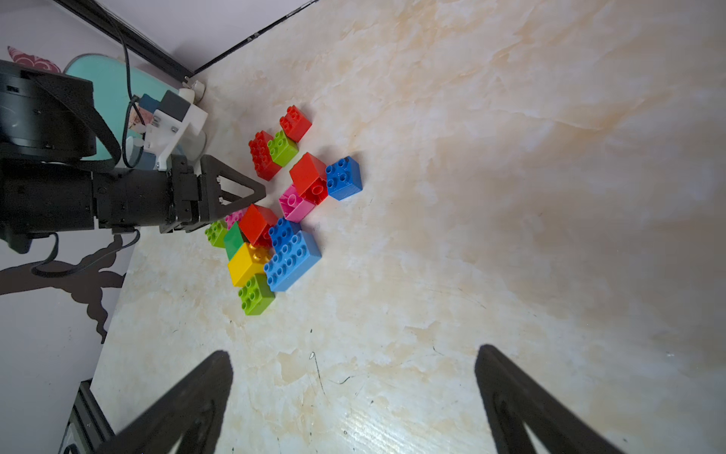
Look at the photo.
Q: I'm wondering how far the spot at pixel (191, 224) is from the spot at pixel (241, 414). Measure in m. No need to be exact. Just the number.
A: 0.20
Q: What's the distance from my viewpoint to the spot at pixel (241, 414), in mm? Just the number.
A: 285
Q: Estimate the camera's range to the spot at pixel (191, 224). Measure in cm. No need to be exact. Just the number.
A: 27
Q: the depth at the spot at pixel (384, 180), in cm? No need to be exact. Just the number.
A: 26
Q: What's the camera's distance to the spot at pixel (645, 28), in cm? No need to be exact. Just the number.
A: 17
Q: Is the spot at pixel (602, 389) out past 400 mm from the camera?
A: No
